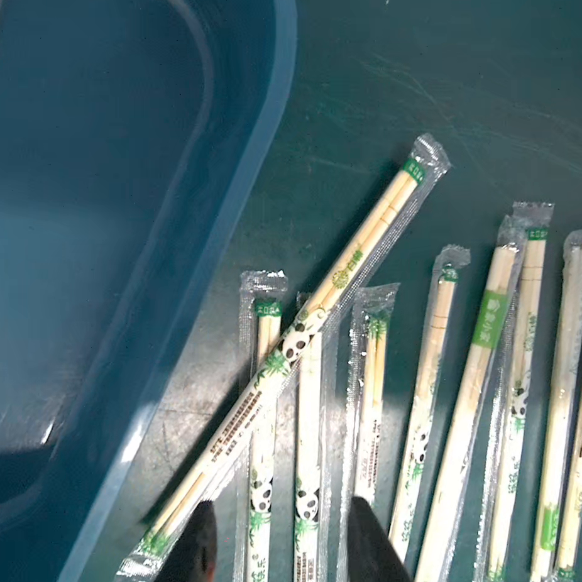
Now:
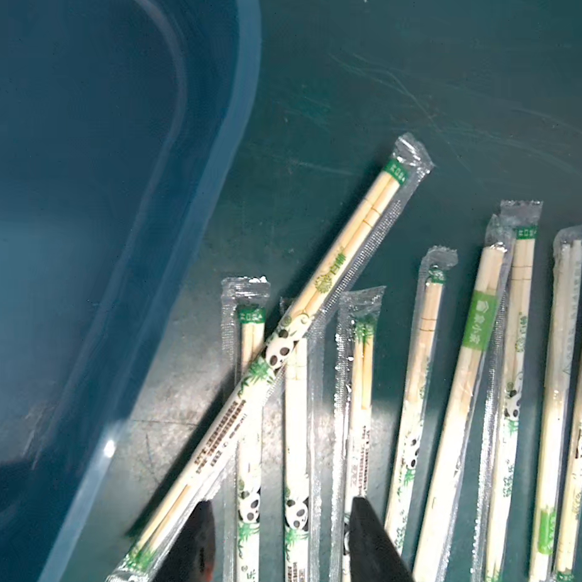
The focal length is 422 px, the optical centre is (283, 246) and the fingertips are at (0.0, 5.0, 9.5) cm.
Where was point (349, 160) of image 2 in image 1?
[366, 158]
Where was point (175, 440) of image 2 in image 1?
[191, 430]
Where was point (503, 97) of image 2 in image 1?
[519, 101]
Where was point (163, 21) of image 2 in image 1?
[192, 18]
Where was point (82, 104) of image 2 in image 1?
[110, 97]
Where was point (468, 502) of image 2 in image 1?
[474, 498]
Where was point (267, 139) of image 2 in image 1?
[288, 136]
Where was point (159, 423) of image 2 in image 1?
[176, 413]
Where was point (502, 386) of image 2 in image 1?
[510, 385]
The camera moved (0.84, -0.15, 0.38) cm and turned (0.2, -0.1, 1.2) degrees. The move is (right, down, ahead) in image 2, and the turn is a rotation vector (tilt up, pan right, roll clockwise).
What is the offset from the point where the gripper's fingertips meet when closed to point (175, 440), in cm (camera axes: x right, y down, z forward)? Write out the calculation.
Match in image 1: (191, 430)
Lens distortion: small
Corrected for the turn = (191, 430) rotated by (-0.2, 0.1, -1.2) degrees = (196, 434)
Shift in x = 196 - 175 = 21 px
Pixels from centre = 196 - 283 = -87 px
Depth = (focal length * move right - pixels from centre * move ahead) / shift = (422 * 0.84 - (-87) * 0.38) / 21 = (354.48 - (-33.06)) / 21 = 387.54 / 21 = 18.5 cm
Right of the camera ~ -4.7 cm
Down from the camera ~ 7.9 cm
From the fingertips = (right, down, depth) - fingertips = (-4.7, 7.9, 18.5) - (0.0, 5.0, 9.5) = (-4.7, 2.9, 9.0) cm
If I closed now, would that point be between the fingertips? no
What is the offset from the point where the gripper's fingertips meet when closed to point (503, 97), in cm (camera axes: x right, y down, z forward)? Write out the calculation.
Match in image 1: (519, 101)
Lens distortion: small
Corrected for the turn = (519, 101) rotated by (-0.2, 0.1, -1.2) degrees = (517, 98)
Shift in x = 517 - 503 = 14 px
Pixels from centre = 517 - 283 = 234 px
Depth = (focal length * move right - pixels from centre * move ahead) / shift = (422 * 0.84 - 234 * 0.38) / 14 = (354.48 - 88.92) / 14 = 265.56 / 14 = 19.0 cm
Right of the camera ~ 10.0 cm
Down from the camera ~ -6.3 cm
From the fingertips = (right, down, depth) - fingertips = (10.0, -6.3, 19.0) - (0.0, 5.0, 9.5) = (10.0, -11.3, 9.5) cm
If I closed now, would that point be between the fingertips? no
